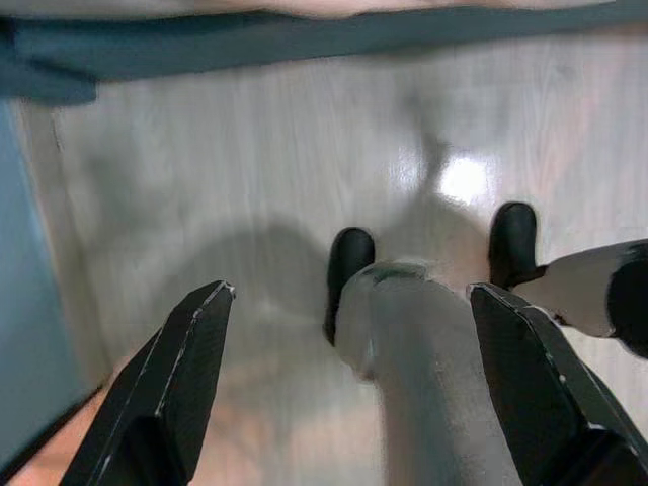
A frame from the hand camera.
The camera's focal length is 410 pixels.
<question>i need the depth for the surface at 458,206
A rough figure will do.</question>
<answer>641mm</answer>
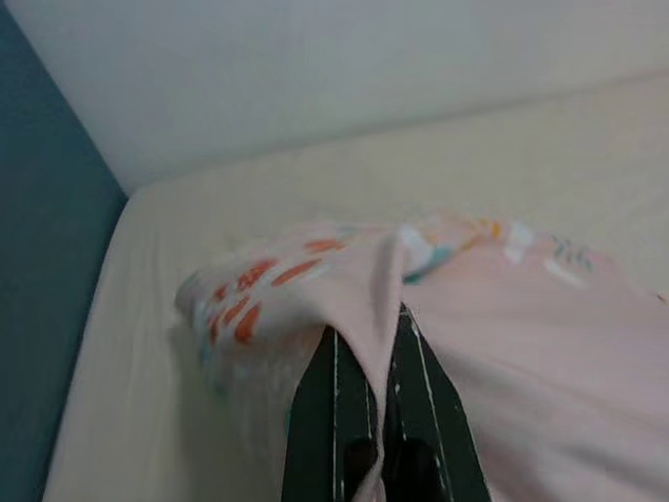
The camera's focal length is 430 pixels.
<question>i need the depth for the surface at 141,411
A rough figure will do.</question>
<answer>501mm</answer>
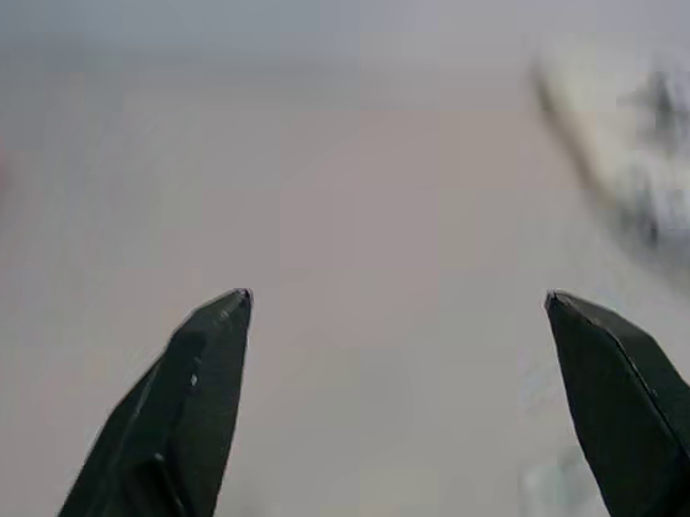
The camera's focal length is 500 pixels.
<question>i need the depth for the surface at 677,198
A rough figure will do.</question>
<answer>659mm</answer>
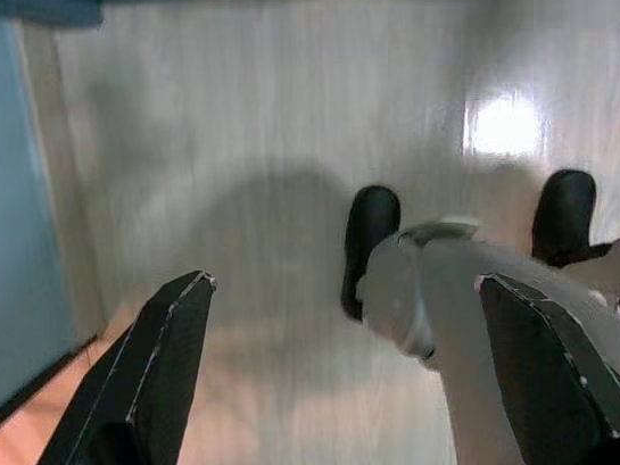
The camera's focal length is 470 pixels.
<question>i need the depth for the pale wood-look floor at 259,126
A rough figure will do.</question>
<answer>617mm</answer>
